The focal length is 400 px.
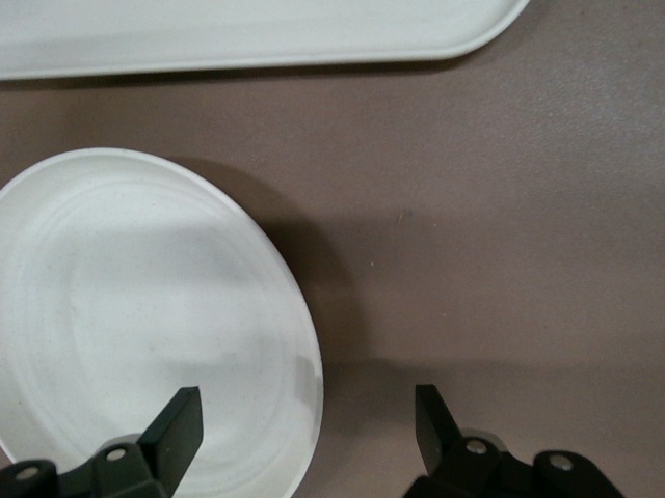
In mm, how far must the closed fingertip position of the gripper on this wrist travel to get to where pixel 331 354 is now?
28

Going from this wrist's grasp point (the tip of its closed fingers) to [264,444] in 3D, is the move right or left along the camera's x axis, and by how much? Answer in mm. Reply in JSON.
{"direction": "left", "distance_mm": 23}

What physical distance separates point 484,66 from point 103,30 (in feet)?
0.56

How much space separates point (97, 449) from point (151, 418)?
0.139ft

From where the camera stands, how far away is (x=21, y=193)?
18.9 cm

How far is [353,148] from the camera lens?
16.9cm

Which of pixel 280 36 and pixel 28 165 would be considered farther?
pixel 28 165

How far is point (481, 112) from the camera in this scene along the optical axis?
0.509 ft

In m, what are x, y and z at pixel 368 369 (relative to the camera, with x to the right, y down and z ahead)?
(0.015, 0.055, 0.184)

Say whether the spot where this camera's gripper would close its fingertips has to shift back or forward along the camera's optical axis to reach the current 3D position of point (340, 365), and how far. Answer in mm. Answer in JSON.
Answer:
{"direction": "forward", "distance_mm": 23}

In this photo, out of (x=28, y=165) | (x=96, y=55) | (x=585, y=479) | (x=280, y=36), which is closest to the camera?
(x=585, y=479)

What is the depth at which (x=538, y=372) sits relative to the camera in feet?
0.54

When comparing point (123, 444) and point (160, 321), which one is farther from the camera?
point (160, 321)

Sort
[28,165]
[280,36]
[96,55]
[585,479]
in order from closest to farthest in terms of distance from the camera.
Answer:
1. [585,479]
2. [280,36]
3. [96,55]
4. [28,165]

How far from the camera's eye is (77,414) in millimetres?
228

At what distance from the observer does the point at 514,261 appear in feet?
0.53

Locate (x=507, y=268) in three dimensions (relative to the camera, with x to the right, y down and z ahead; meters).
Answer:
(0.070, 0.007, 0.162)

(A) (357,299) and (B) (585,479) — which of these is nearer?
(B) (585,479)

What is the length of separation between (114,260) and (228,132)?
9.1 centimetres

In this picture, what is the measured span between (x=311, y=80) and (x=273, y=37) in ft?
0.08

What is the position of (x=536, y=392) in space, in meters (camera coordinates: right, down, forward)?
(0.084, 0.060, 0.167)

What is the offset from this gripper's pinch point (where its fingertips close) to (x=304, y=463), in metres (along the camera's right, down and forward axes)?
(-0.002, 0.030, 0.004)

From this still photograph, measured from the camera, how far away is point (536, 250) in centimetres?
15.8

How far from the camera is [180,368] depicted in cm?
20.6

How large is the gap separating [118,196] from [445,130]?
0.15m

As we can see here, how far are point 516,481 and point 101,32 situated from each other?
24.0cm

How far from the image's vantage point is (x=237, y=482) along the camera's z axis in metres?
0.20
